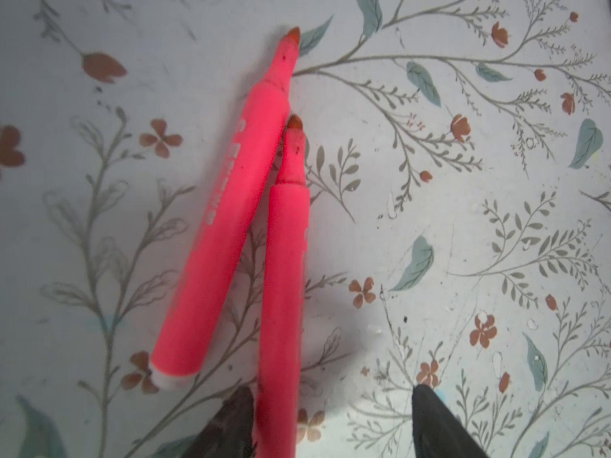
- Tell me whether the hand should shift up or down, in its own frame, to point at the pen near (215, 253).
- up
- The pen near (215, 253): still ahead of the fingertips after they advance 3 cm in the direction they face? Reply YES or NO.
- NO
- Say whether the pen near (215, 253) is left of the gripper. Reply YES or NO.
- YES
